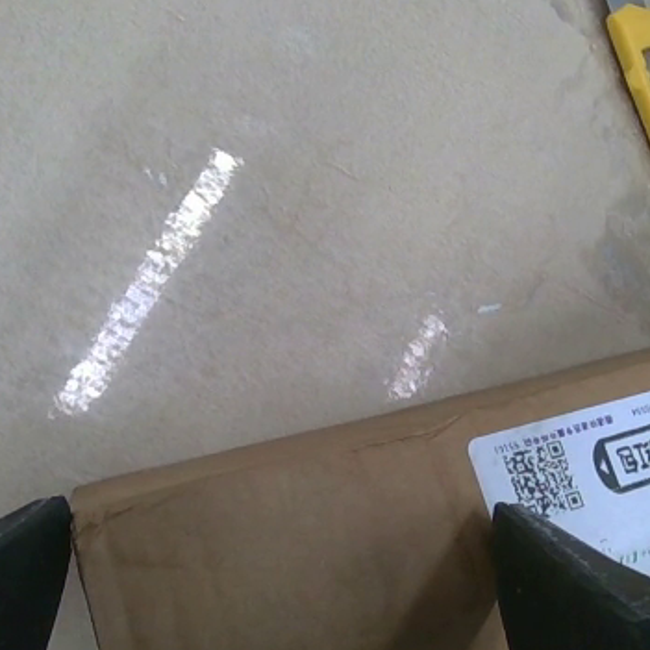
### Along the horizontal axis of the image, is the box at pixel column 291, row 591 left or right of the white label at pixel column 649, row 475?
left

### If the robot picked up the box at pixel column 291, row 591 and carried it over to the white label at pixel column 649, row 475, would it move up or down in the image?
up

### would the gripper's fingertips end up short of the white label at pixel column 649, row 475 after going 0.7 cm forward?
Yes

